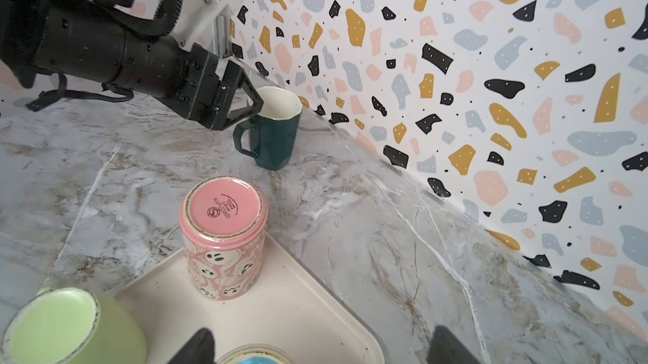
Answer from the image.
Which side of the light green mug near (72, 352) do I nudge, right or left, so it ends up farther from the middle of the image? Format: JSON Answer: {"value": "right"}
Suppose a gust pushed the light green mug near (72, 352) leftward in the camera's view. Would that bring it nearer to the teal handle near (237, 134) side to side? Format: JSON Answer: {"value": "no"}
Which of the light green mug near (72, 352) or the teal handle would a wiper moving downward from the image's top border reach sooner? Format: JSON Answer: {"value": "the teal handle"}
